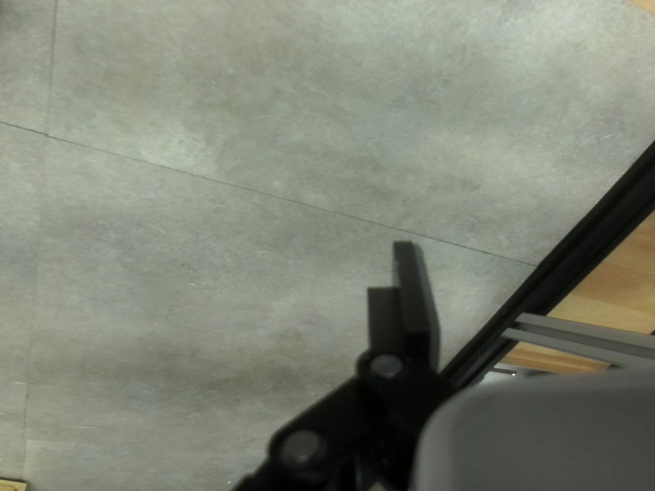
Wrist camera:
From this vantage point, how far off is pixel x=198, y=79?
25.9 centimeters.

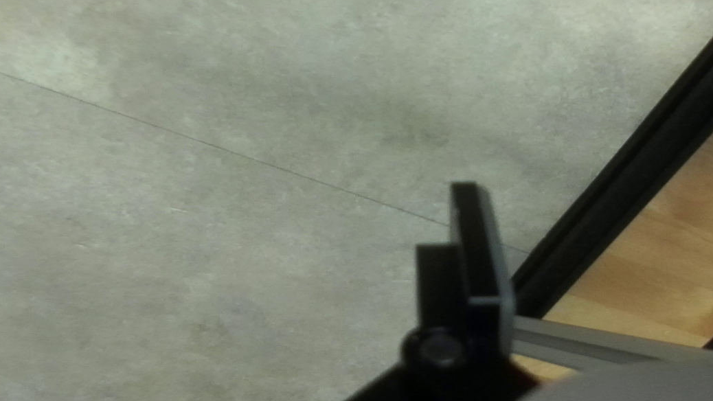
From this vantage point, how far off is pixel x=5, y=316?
41.7 centimeters.

